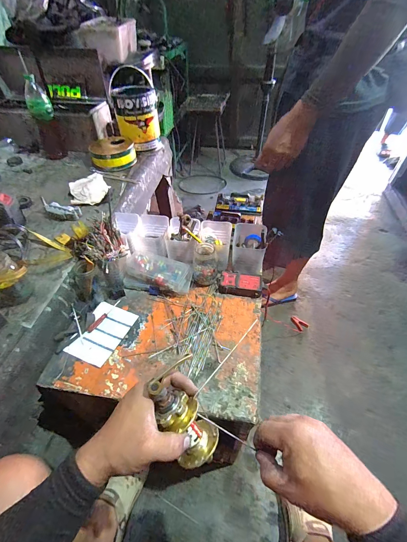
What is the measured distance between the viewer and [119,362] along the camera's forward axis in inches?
21.77

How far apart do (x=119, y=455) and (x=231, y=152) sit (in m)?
2.264

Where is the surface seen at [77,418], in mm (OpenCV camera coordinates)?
(-290, 340, 608)

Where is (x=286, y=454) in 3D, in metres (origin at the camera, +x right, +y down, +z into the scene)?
(0.095, 0.208, 0.299)

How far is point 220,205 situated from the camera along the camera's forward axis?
1447 mm

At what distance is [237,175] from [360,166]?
3.500 feet

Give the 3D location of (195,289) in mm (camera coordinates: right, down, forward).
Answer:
(-21, 48, 689)

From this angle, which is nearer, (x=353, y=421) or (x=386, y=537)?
(x=386, y=537)

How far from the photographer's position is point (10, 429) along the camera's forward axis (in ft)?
1.561

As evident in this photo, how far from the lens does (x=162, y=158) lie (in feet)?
3.737

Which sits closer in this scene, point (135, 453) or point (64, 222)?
point (135, 453)

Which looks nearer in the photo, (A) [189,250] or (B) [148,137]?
(A) [189,250]

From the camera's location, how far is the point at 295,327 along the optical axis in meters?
1.123

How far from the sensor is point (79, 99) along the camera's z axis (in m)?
1.148

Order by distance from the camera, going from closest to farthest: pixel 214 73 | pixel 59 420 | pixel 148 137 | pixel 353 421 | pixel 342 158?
pixel 59 420 < pixel 342 158 < pixel 353 421 < pixel 148 137 < pixel 214 73

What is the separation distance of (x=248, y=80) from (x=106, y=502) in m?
2.532

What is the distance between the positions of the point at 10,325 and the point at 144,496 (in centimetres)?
63.7

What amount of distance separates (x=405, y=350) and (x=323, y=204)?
0.739m

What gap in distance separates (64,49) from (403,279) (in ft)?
6.110

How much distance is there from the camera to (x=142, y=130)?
102.0cm

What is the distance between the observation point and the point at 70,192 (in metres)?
0.874

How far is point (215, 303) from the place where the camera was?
0.651 meters

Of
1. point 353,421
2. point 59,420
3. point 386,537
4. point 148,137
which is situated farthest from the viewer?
point 148,137
